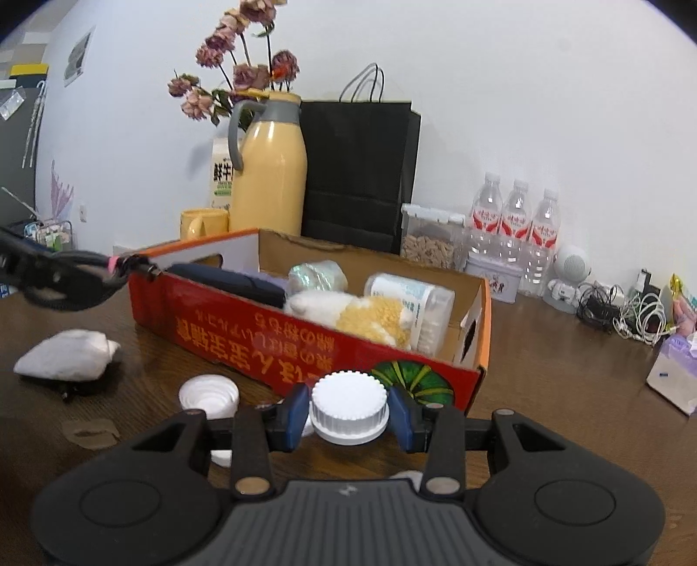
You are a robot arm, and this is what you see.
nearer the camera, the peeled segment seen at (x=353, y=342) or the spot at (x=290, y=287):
No peeled segment visible.
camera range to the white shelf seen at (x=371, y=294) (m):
Not in this picture.
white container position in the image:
(x=414, y=301)
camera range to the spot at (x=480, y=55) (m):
0.48
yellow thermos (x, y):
(x=268, y=174)
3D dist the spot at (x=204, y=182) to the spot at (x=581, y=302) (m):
1.03
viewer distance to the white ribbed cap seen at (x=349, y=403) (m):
0.14
